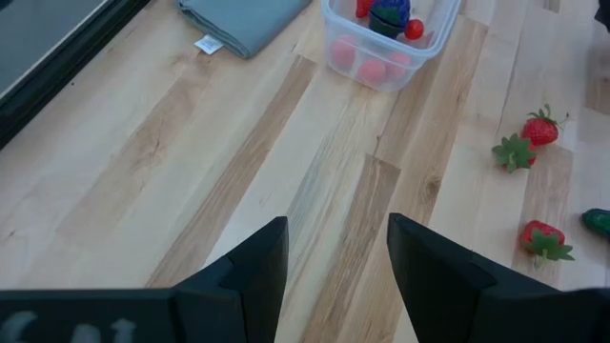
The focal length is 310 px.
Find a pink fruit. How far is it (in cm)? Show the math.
Pixel: (372, 71)
Endpoints: (360, 67), (385, 76)
Apparent size = sqrt((385 - 360)**2 + (76 - 67)**2) = 27 px
True size ~ 2.9 cm
Depth = focal length * true size / apparent size = 310 * 2.9 / 27 = 33.3 cm
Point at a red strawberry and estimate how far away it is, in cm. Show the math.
Pixel: (540, 237)
Endpoints: (543, 257), (555, 227)
Apparent size = sqrt((555 - 543)**2 + (257 - 227)**2) = 32 px
True size ~ 2.9 cm
Depth = focal length * true size / apparent size = 310 * 2.9 / 32 = 28.1 cm
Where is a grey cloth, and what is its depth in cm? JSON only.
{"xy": [244, 23], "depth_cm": 35.7}
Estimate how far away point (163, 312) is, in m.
0.04
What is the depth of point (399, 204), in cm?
30.9
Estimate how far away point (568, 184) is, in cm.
33.6
